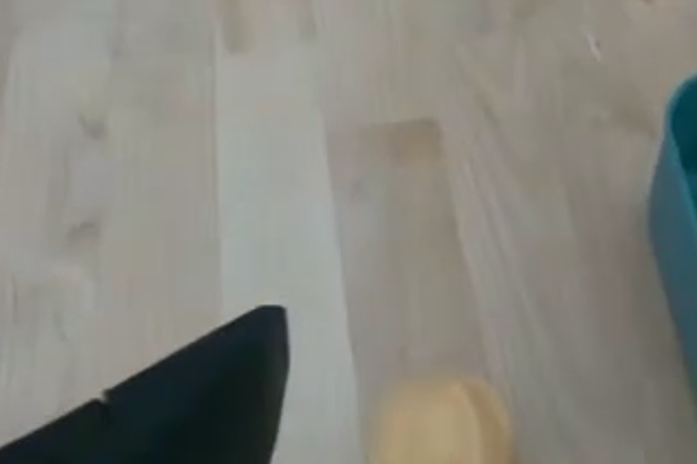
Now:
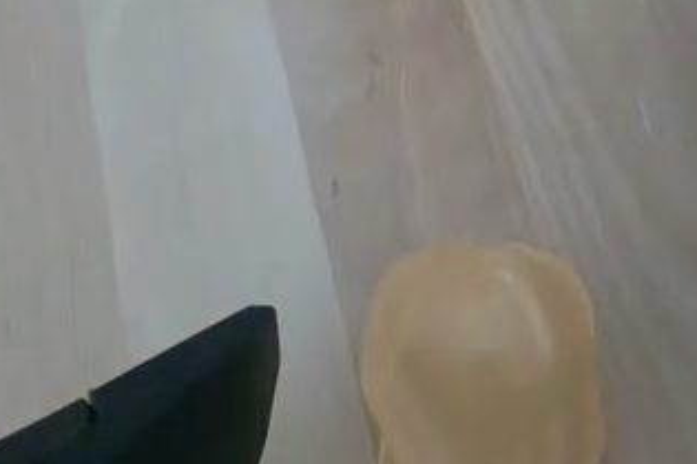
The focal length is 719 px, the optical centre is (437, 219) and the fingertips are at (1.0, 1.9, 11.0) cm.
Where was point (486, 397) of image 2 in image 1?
[438, 462]
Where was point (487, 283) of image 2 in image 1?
[447, 395]
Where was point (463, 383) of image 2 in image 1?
[427, 453]
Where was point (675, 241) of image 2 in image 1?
[577, 384]
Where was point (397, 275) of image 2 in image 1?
[396, 392]
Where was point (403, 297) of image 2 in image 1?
[398, 403]
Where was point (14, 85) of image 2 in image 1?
[174, 252]
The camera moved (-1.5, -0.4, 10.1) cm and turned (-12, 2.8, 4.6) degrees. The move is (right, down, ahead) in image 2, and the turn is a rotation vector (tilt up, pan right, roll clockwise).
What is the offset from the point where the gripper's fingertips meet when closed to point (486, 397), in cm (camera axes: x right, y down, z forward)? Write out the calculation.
In image 1: (438, 462)
Lens distortion: small
With the camera's turn undone = (438, 462) rotated by (12, -2.8, -4.6) degrees = (416, 304)
Shift in y = 304 - 397 = -93 px
Pixels from centre = 304 - 219 = 85 px
Depth = (focal length · move down - pixels from centre · move ahead) / shift = (719 · (-0.4) - 85 · 10.1) / (-93) = (-287.6 - 858.5) / (-93) = -1146.1 / (-93) = 12.3 cm
Right of the camera = (x - centre x) · depth / focal length = (486 - 437) · 12.3 / 719 = 0.8 cm
Down from the camera = (y - centre y) · depth / focal length = (397 - 219) · 12.3 / 719 = 3.0 cm
From the fingertips = (right, down, depth) - fingertips = (0.8, 3.0, 12.3) - (1.0, 1.9, 11.0) = (-0.2, 1.1, 1.3) cm
Between the fingers? maybe
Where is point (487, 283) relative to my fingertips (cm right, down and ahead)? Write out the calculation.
In image 1: (447, 395)
Lens distortion: small
With the camera's turn undone = (447, 395) rotated by (12, -2.8, -4.6) degrees = (420, 241)
Shift in x = 420 - 487 = -67 px
Pixels from centre = 420 - 437 = -17 px
Depth = (focal length · move right - pixels from centre · move ahead) / shift = (719 · (-1.5) - (-17) · 10.1) / (-67) = (-1078.5 - (-171.7)) / (-67) = -906.8 / (-67) = 13.5 cm
Right of the camera = (x - centre x) · depth / focal length = (487 - 437) · 13.5 / 719 = 0.9 cm
Down from the camera = (y - centre y) · depth / focal length = (283 - 219) · 13.5 / 719 = 1.2 cm
From the fingertips = (right, down, depth) - fingertips = (0.9, 1.2, 13.5) - (1.0, 1.9, 11.0) = (-0.1, -0.7, 2.5) cm
Between the fingers? no
